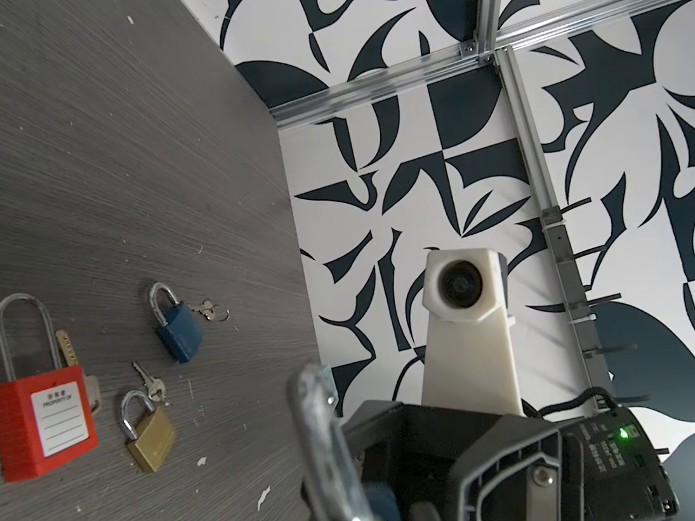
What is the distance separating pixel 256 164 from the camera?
66.6 centimetres

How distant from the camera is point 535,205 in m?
0.757

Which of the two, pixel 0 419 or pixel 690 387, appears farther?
pixel 690 387

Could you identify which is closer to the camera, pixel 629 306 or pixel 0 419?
pixel 0 419

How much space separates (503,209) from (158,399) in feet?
2.114

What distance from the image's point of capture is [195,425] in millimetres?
361

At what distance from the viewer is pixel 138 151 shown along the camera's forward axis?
15.29 inches

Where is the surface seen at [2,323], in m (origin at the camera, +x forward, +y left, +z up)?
(0.223, 0.174, -0.031)

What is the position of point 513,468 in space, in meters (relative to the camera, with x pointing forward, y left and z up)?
(0.134, -0.055, -0.064)

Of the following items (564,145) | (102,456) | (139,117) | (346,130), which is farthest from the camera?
(346,130)

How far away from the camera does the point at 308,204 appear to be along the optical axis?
85.8 centimetres

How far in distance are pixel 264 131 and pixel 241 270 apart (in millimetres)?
310

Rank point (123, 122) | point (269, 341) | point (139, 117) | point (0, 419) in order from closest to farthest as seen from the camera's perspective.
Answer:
point (0, 419) < point (123, 122) < point (139, 117) < point (269, 341)

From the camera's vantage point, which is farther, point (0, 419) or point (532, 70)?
point (532, 70)

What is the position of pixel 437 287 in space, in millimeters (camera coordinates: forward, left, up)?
(201, -44, -12)

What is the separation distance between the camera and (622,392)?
66.6 cm

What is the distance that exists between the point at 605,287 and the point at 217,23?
73.1 centimetres

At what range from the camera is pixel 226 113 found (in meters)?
0.608

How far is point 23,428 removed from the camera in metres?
0.209

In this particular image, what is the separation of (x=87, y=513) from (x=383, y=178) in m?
0.689

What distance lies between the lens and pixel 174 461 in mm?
325

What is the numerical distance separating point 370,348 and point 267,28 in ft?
1.726

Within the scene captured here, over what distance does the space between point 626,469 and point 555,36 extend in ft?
2.604
